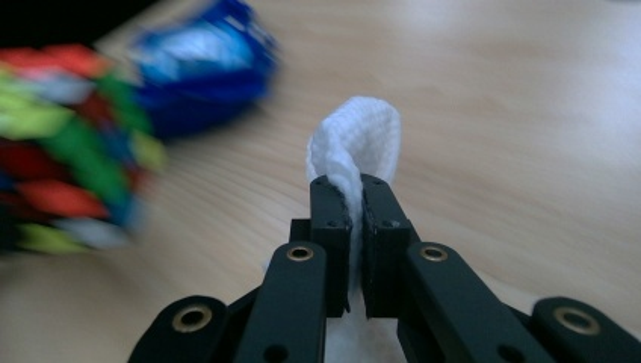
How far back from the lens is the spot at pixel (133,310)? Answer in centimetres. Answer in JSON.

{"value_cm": 17.8}

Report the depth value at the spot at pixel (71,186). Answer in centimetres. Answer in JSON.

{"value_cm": 12.4}

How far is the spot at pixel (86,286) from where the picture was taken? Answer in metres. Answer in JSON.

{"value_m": 0.196}

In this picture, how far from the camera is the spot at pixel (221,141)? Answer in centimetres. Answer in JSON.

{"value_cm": 25.4}

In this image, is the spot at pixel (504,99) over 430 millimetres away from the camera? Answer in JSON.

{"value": false}

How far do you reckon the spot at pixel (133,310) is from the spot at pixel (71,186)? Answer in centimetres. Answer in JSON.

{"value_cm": 8.7}

